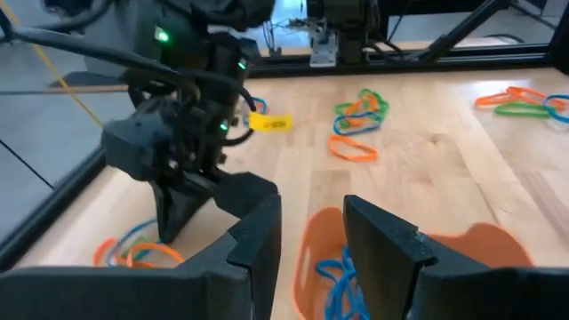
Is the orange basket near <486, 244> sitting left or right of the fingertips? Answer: right
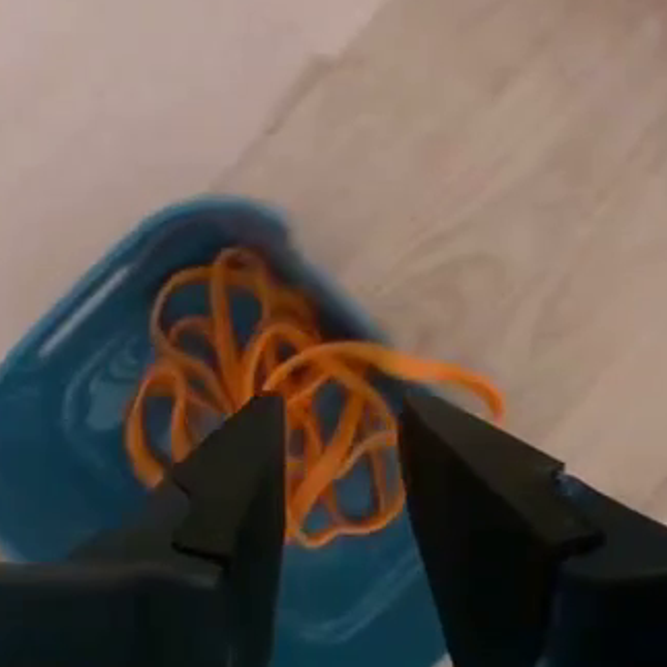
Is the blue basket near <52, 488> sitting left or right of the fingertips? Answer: left
